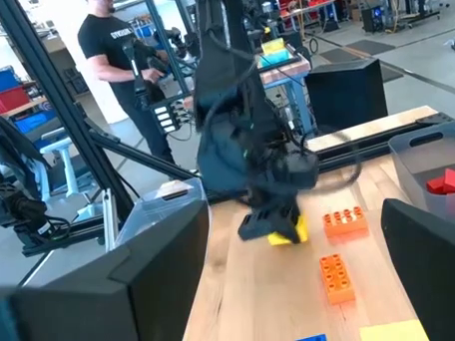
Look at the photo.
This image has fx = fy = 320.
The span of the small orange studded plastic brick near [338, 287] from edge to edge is 1.3 inches.
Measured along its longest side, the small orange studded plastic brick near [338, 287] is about 2.5 inches.
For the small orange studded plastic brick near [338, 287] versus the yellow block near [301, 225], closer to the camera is the small orange studded plastic brick.
